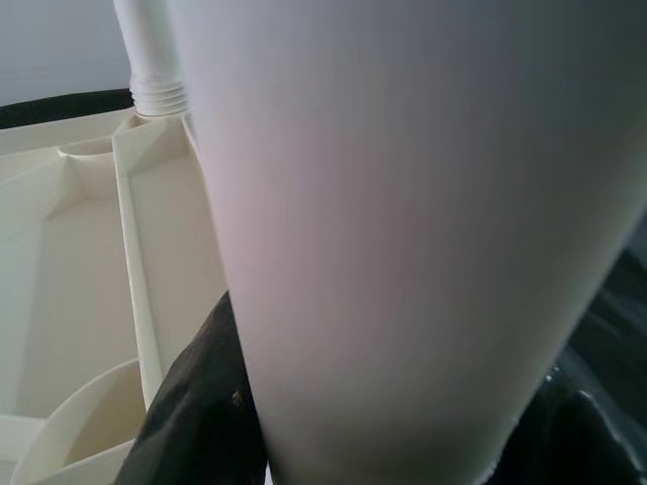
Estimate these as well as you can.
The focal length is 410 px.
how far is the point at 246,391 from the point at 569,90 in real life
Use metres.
That's roughly 0.055 metres.
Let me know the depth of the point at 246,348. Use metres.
Looks like 0.061 metres.
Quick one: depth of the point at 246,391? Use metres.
0.060 metres, roughly.
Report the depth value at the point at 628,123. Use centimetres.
Close to 4.0 centimetres.
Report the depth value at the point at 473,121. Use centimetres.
The depth is 4.0 centimetres.
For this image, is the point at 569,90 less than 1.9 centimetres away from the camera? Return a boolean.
False
